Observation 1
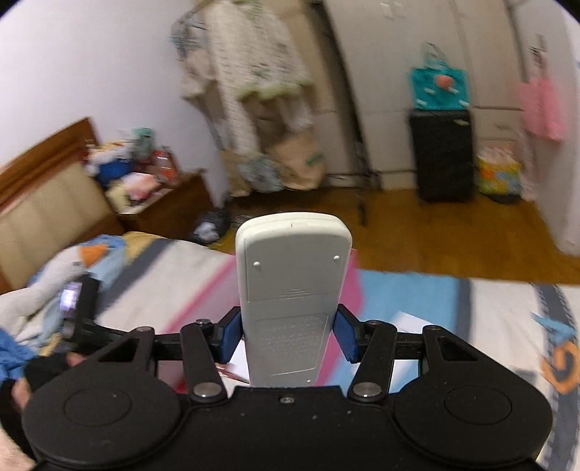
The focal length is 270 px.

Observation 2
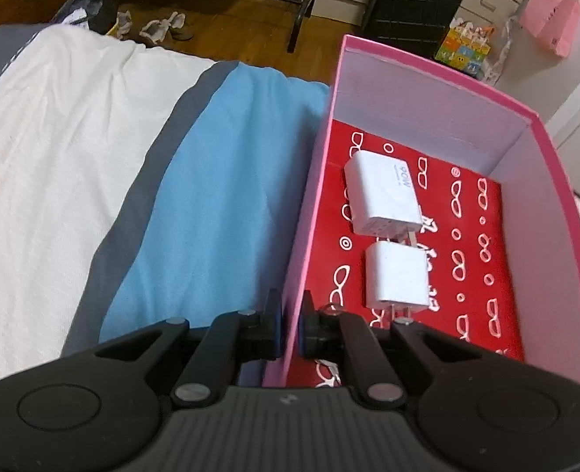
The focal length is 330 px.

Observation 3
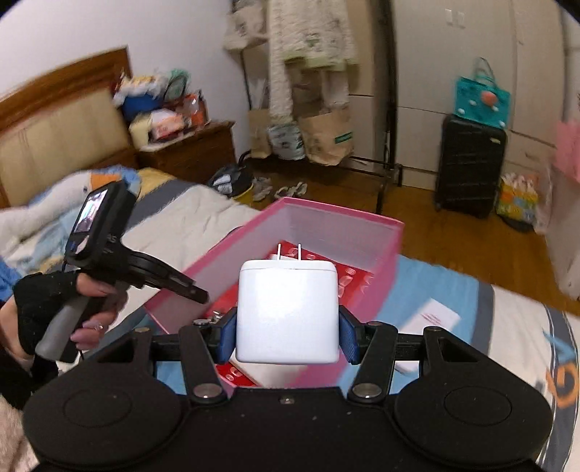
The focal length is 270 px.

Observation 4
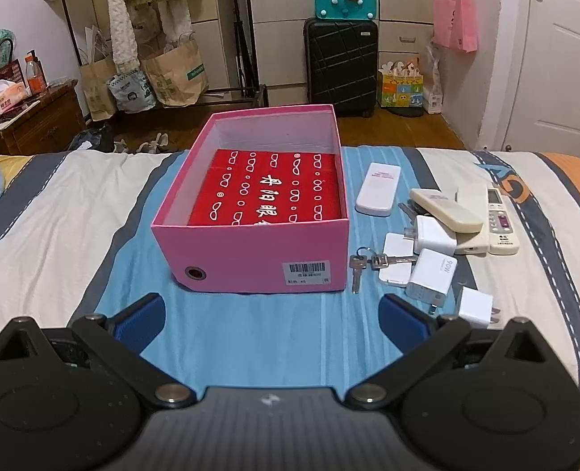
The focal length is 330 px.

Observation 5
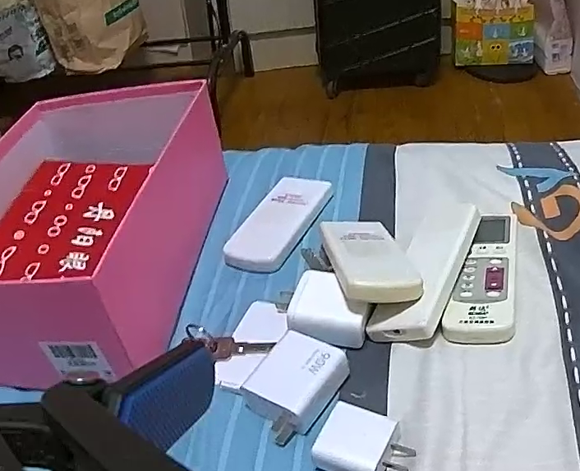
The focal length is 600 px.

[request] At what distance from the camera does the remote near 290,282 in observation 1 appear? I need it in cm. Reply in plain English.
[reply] 11 cm or so.
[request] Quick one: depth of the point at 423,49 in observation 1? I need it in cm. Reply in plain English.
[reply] Somewhere near 99 cm.
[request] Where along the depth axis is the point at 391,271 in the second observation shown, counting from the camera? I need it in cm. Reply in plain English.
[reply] Roughly 21 cm from the viewpoint.
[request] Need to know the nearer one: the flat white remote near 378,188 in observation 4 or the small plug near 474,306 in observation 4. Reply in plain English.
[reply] The small plug is the nearer one.
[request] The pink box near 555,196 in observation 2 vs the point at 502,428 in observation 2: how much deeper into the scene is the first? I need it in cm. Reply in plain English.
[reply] The pink box near 555,196 in observation 2 is 17 cm farther back.
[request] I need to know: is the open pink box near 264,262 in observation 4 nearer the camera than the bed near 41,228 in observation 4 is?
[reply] yes
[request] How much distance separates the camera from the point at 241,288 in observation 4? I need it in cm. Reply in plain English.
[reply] Roughly 39 cm from the viewpoint.
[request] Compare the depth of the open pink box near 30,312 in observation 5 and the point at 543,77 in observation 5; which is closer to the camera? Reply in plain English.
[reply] The open pink box near 30,312 in observation 5 is in front.
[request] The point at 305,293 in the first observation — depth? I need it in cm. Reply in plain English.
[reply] I'd say 11 cm.
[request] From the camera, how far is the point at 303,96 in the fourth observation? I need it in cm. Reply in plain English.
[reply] The camera is 179 cm from the point at 303,96 in the fourth observation.
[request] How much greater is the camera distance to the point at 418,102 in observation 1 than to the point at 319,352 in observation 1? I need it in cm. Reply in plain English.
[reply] About 94 cm.
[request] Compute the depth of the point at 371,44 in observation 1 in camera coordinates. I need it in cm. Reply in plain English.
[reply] The depth is 108 cm.
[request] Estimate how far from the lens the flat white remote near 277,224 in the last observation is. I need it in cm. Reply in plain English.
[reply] The depth is 54 cm.
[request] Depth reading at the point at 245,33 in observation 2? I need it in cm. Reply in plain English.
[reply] Roughly 112 cm.
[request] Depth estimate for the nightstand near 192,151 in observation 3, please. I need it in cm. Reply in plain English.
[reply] The nightstand near 192,151 in observation 3 sits about 109 cm away.
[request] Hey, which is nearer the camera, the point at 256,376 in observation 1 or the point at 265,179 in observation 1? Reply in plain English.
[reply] Should be the point at 256,376 in observation 1.
